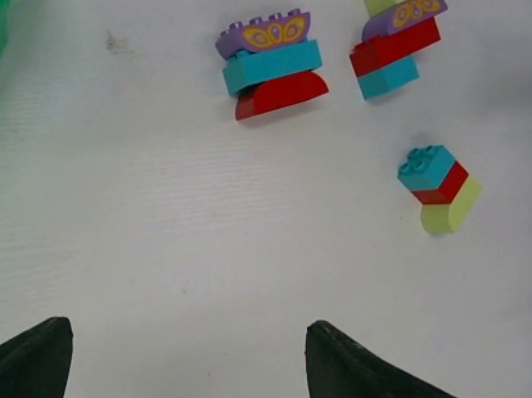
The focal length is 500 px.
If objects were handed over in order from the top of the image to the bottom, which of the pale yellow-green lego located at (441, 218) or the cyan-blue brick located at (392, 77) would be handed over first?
the cyan-blue brick
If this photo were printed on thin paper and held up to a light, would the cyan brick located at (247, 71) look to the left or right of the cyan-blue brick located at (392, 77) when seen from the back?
right
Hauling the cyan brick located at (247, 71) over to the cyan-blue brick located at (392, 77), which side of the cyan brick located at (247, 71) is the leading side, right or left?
right
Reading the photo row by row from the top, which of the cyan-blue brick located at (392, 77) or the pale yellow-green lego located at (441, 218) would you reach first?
the cyan-blue brick
